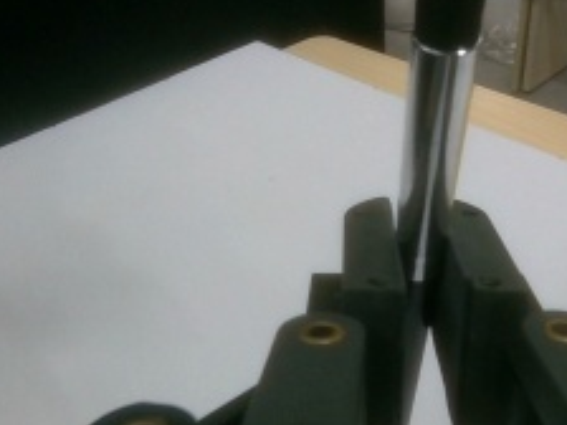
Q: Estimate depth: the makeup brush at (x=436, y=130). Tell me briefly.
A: The distance between the lens and the makeup brush at (x=436, y=130) is 7.5 centimetres.
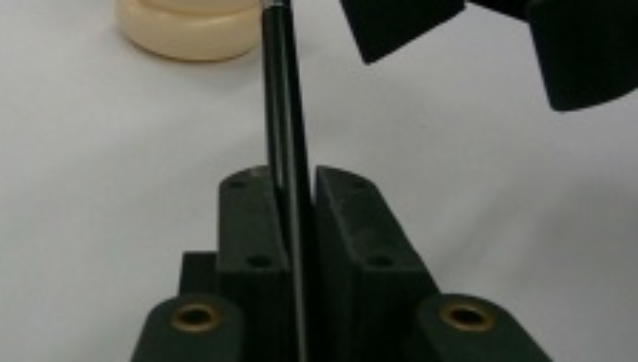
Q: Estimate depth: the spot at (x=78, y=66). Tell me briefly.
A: The distance between the lens and the spot at (x=78, y=66) is 35.3 centimetres.
